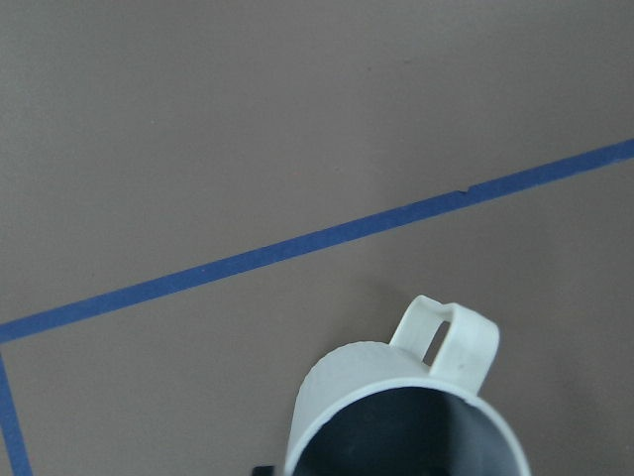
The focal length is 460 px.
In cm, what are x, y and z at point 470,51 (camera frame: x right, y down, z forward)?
(8.3, -10.4, 25.2)

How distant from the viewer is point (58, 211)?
0.816ft

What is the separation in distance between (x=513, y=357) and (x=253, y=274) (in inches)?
5.73

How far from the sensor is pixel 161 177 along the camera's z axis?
0.25 m

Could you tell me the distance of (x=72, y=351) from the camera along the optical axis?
0.805 feet

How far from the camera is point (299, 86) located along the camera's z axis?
251 millimetres

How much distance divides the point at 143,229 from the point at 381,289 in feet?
0.43

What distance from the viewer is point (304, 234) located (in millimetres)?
248

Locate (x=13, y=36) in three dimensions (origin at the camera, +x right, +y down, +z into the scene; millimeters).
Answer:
(-168, -113, 253)

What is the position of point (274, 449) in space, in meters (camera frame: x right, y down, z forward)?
(-0.022, 0.110, 0.243)

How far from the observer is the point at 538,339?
24.5cm

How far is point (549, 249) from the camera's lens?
0.810 feet

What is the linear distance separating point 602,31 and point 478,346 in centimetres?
19.0

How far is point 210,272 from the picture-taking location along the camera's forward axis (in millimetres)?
247

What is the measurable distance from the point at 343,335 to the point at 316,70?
0.14m

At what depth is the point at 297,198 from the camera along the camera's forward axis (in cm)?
24.9

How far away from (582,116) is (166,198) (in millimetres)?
230

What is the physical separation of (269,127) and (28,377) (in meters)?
0.19
